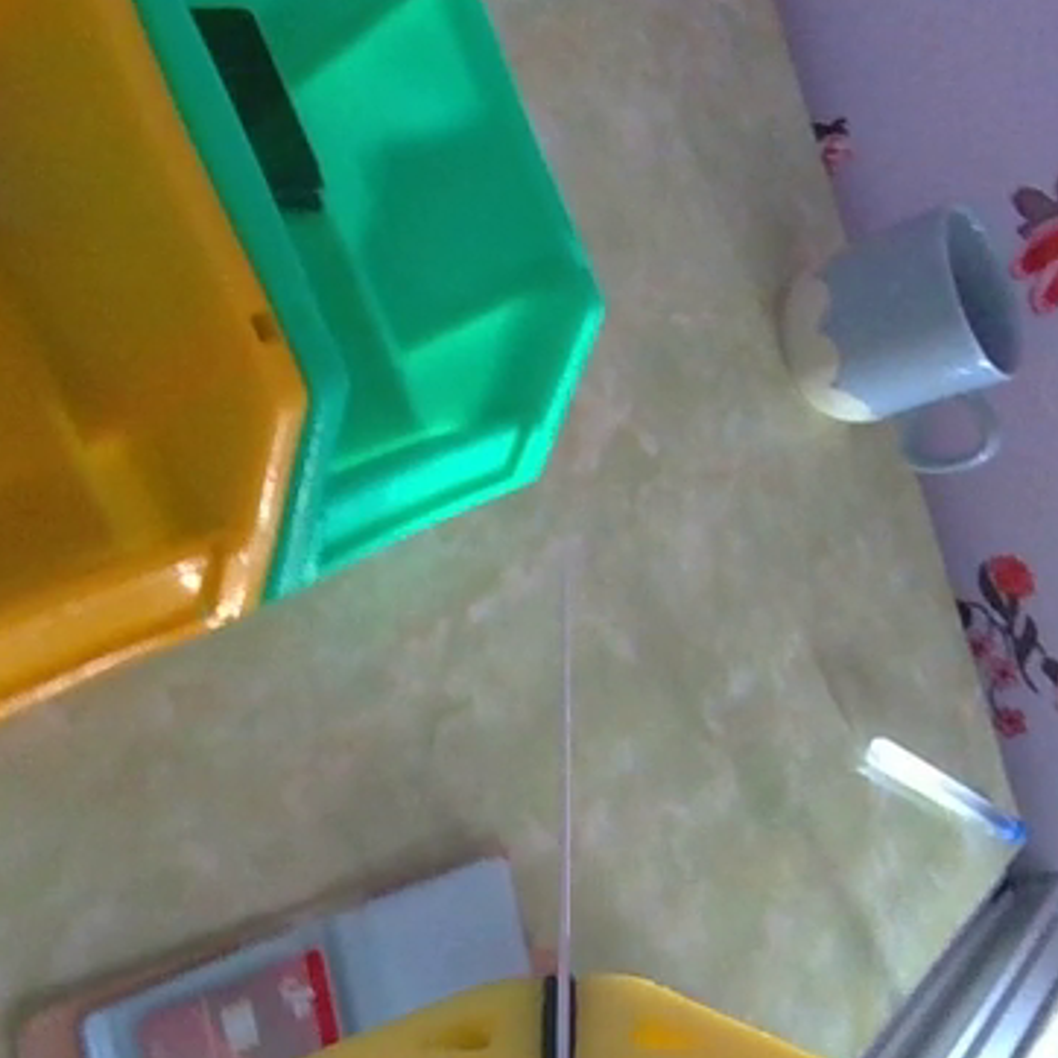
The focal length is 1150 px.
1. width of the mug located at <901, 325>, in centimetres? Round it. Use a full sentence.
The mug located at <901, 325> is approximately 11 centimetres in width.
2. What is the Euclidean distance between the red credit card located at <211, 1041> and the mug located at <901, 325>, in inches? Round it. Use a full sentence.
The distance from the red credit card located at <211, 1041> to the mug located at <901, 325> is 17 inches.
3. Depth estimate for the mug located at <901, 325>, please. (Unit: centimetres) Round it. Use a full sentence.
The mug located at <901, 325> lies at roughly 54 centimetres from the camera.
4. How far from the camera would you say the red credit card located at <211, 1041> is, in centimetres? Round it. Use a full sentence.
From the viewpoint of this photo, the red credit card located at <211, 1041> is 28 centimetres away.
